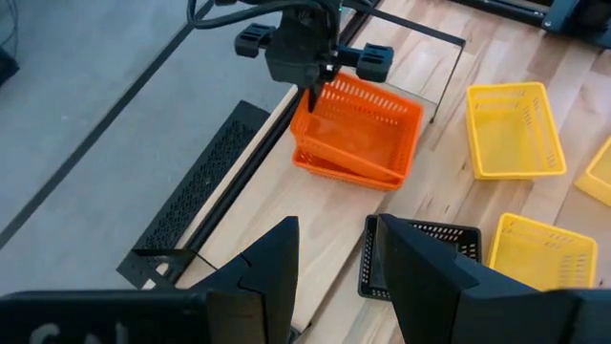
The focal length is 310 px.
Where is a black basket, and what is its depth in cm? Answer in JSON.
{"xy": [461, 237], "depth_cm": 44.4}
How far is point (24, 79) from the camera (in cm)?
201.2
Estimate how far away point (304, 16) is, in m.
0.323
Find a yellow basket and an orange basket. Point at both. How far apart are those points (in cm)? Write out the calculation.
Yellow basket: pixel (514, 142), depth: about 50.9 cm
Orange basket: pixel (359, 130), depth: about 49.4 cm
Difference in the image plane: about 26.1 cm
Depth difference = 50.9 - 49.4 = 1.5 cm
Straight-line distance = sqrt(difference in the image plane^2 + depth difference^2) = sqrt(26.1^2 + 1.5^2) = 26.1 cm
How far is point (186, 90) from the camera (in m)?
1.773
